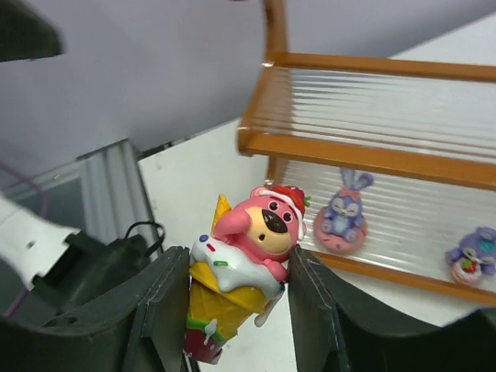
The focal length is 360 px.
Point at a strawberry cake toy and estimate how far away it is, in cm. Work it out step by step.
Location: (473, 260)
Endpoints: (465, 237), (495, 271)
Size in pixels = sqrt((495 - 465)^2 + (271 - 237)^2) = 45 px
True size ≈ 4.6 cm
Distance = focal length * true size / size in pixels = 360 * 4.6 / 45 = 36.8 cm
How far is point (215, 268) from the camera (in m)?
0.131
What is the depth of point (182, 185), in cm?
53.4
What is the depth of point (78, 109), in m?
0.525
